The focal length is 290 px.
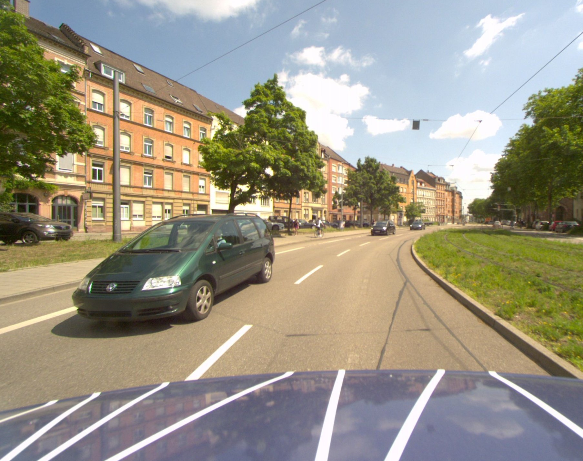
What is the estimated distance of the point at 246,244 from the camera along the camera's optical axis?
739 cm

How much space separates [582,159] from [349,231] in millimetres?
22497

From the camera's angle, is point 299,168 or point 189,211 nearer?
point 299,168

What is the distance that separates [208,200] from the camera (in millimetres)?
41460

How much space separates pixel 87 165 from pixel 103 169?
1.36 metres

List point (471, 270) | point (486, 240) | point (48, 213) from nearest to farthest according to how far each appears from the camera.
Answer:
point (471, 270)
point (486, 240)
point (48, 213)

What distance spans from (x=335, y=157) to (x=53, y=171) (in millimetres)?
63126

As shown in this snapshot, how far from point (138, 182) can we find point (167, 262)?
32.5 m

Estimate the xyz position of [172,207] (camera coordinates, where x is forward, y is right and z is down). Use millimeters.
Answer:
(37557, -13456, -2708)

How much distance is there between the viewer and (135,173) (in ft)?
111

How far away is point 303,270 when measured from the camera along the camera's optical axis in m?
10.3

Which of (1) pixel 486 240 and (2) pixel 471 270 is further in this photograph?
(1) pixel 486 240

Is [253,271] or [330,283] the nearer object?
[253,271]

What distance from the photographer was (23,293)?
7.72m

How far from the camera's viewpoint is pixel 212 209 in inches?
1655

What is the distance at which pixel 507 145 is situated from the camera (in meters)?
44.7

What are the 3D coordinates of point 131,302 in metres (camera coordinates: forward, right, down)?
(4.48, -2.11, 0.98)

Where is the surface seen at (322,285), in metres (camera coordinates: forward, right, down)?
(7.68, 0.88, 1.44)

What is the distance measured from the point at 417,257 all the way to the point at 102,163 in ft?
103

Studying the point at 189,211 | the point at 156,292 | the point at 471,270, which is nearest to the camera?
the point at 156,292

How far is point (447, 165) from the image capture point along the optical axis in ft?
67.7

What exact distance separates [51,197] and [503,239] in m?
36.2

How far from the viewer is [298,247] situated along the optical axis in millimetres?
19778
